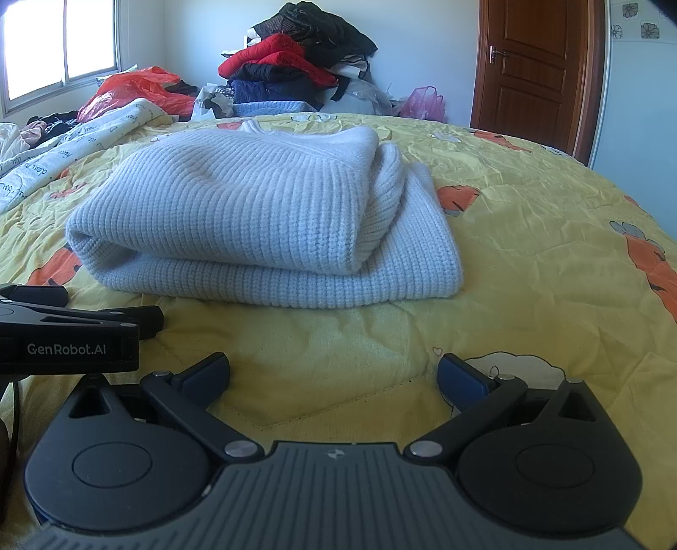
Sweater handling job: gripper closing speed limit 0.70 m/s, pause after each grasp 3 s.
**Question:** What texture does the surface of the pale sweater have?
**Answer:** It has a ribbed knit texture.

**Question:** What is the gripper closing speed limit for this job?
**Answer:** 0.70 m/s

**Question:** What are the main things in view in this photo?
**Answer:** A pale sweater on a yellow bedspread, piles of clothes, a window, a brown door and a black gripper.

**Question:** Please report the distance between the lens and the yellow carrot-print bed at <529, 254>.
**Answer:** ~214 millimeters

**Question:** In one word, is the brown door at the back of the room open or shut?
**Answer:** Shut

